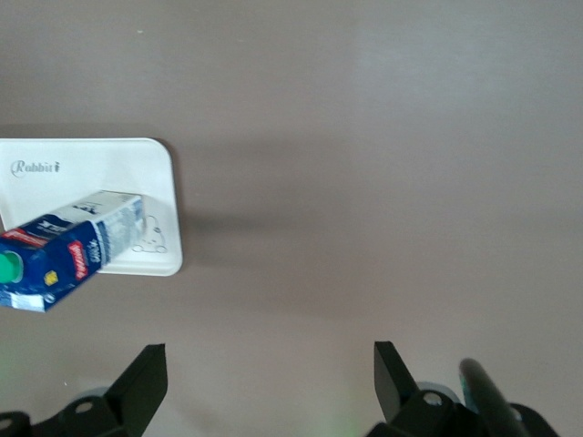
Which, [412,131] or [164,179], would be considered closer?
[412,131]

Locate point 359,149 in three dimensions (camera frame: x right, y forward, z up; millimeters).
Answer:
(89, 478, 95)

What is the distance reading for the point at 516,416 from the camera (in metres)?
0.093

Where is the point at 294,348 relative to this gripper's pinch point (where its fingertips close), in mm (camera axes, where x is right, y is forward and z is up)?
(12, 427, -156)

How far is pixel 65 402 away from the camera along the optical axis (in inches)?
27.81

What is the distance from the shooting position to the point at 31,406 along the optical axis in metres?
0.723

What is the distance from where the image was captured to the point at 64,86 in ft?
1.659

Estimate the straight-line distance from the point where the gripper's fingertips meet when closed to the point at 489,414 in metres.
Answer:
0.094

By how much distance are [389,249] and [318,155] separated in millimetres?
172

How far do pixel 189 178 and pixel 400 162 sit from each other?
30.3 centimetres

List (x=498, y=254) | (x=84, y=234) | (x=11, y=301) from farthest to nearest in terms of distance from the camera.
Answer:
(x=498, y=254)
(x=84, y=234)
(x=11, y=301)

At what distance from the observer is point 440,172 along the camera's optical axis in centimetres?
47.2

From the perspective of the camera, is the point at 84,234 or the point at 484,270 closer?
the point at 84,234

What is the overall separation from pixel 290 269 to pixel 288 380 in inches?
8.46

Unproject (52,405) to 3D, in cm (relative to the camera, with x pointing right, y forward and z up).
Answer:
(-49.4, 71.5, -38.0)

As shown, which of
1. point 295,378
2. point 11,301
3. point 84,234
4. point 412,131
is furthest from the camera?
point 295,378

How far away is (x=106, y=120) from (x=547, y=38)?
58.6 cm

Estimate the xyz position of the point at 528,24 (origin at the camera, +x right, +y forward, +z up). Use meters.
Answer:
(0.274, 0.408, 0.229)

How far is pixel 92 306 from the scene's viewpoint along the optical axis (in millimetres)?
622

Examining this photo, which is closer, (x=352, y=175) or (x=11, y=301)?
(x=11, y=301)

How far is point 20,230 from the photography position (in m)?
0.397

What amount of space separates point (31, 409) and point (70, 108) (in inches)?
24.92

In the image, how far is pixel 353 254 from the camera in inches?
20.66

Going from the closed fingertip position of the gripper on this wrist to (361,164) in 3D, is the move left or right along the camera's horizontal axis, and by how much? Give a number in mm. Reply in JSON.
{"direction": "right", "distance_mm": 103}

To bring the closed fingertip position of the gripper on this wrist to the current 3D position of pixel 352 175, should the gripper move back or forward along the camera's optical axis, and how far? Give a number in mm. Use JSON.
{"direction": "forward", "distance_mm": 326}

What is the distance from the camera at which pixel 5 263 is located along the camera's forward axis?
35.6 cm

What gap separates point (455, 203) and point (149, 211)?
0.450m
